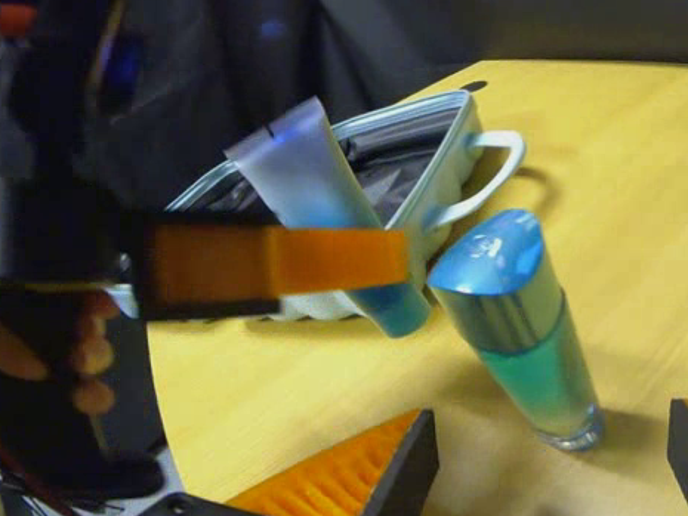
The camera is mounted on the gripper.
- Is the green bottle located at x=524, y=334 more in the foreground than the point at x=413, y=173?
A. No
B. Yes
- B.
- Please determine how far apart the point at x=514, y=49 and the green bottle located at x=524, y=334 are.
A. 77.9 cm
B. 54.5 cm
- A.
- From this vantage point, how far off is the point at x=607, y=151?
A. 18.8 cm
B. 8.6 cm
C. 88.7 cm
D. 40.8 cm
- D.
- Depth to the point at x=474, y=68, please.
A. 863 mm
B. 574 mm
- A.
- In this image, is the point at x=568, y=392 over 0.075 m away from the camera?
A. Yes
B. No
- A.
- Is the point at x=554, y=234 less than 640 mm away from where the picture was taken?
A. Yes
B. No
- A.
